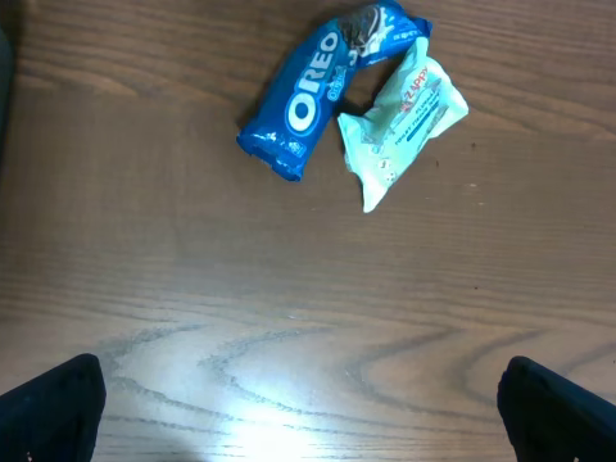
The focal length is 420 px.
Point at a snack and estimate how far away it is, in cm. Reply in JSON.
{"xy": [420, 104], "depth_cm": 32.0}
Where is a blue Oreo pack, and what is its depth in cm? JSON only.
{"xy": [371, 34], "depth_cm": 31.7}
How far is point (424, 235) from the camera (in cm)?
36.8
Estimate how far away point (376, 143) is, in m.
0.319
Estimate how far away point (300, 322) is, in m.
0.352
